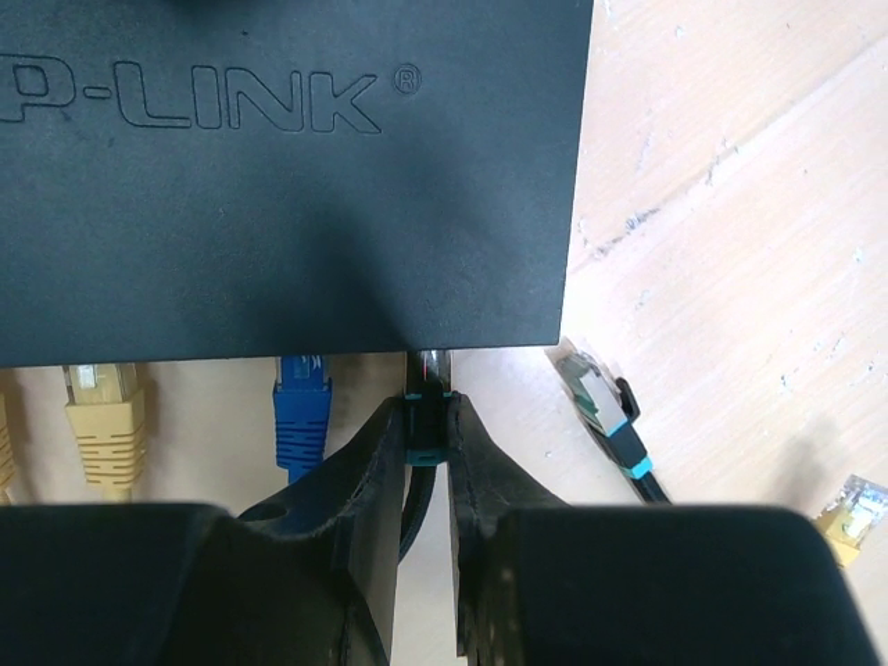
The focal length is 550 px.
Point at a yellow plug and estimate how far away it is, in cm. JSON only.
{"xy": [103, 410], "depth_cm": 11.9}
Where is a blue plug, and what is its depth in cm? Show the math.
Position in the image: (304, 403)
Edge pixels: (275, 419), (328, 419)
Apparent size = 328 - 275 = 53 px
Real size ≈ 1.2 cm
Distance from the camera = focal length · real size / apparent size = 550 · 1.2 / 53 = 12.5 cm
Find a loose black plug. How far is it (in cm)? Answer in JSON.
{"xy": [604, 410], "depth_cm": 15.0}
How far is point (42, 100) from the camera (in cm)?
9.0
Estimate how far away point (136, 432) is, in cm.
12.6
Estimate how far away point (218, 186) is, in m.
0.098
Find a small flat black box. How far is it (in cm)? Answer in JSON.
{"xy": [278, 181], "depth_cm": 10.0}
